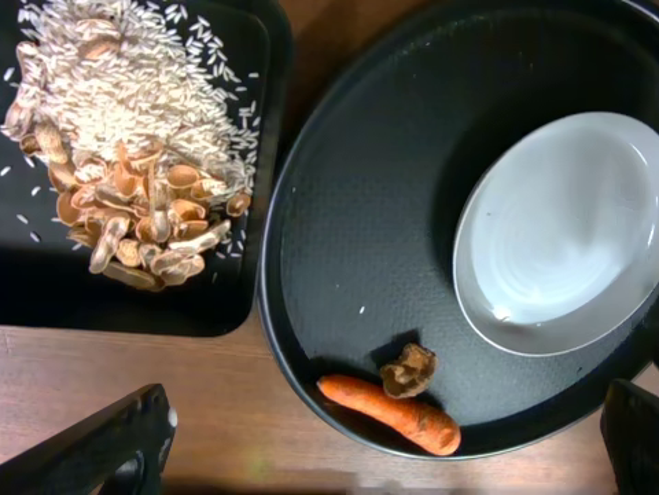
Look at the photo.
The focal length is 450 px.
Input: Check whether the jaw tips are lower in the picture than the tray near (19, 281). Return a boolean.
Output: True
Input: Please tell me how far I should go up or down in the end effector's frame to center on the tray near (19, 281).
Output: 0.055 m down
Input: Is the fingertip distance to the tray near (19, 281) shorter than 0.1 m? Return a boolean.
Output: False
